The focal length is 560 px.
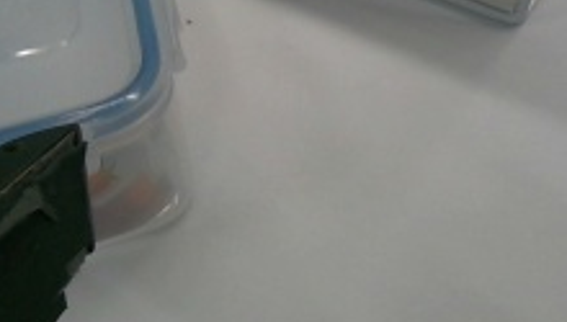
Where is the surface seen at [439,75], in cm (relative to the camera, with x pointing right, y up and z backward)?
(6.2, 3.4, -21.6)

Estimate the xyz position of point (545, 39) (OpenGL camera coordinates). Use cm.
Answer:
(10.8, 5.0, -22.1)

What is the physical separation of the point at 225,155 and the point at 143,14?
67 mm

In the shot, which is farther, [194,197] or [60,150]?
[194,197]

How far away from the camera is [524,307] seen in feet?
0.538

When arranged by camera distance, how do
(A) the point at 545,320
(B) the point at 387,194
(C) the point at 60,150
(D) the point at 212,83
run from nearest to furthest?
(C) the point at 60,150 → (A) the point at 545,320 → (B) the point at 387,194 → (D) the point at 212,83

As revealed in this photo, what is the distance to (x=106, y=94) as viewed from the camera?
0.138 m

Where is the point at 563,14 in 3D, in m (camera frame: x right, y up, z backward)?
(0.120, 0.063, -0.229)

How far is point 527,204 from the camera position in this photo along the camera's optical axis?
0.182 metres

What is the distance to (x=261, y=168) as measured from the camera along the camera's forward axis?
19.9 centimetres

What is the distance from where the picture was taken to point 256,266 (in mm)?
179

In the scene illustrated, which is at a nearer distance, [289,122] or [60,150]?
[60,150]

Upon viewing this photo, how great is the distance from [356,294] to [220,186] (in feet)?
0.196

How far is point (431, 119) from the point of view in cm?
20.5

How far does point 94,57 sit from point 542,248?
0.143 meters

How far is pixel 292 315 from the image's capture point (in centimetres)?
17.0

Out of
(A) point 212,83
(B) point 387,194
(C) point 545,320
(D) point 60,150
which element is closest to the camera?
(D) point 60,150

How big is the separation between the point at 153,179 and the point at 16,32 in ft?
0.217

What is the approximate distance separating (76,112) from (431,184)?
0.378 ft

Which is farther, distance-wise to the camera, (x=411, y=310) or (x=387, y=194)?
(x=387, y=194)

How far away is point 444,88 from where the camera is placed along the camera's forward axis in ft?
0.694

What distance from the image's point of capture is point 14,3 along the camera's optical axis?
6.26 inches

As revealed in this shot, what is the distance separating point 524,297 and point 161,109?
11.8 centimetres
